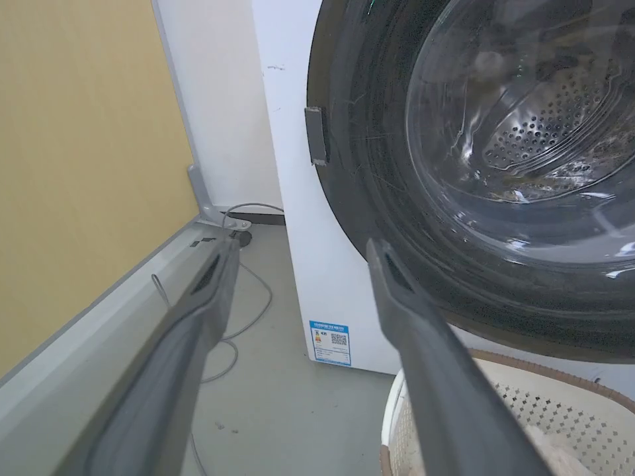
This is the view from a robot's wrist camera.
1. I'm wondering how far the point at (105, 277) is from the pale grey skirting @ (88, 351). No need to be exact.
About 18 centimetres.
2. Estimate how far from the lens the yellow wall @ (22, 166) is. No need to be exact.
About 59 centimetres.
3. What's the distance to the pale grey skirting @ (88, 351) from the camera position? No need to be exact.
About 76 centimetres.
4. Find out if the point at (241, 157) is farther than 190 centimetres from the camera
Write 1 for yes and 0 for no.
0
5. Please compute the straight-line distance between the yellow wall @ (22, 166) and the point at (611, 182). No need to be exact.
About 94 centimetres.
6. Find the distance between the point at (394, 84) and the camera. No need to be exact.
About 33 centimetres.
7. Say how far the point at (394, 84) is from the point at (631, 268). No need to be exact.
About 33 centimetres.
